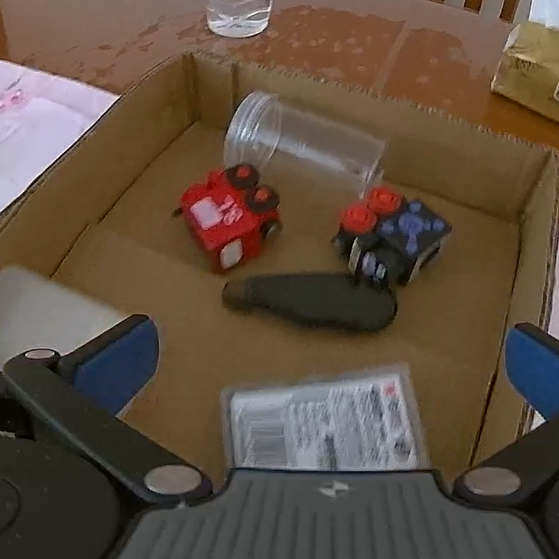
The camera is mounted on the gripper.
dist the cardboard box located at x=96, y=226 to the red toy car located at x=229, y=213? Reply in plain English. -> They're about 88 millimeters apart.
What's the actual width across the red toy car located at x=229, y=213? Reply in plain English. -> Close to 50 millimeters.
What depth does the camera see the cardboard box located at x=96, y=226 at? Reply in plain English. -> The depth is 300 millimeters.
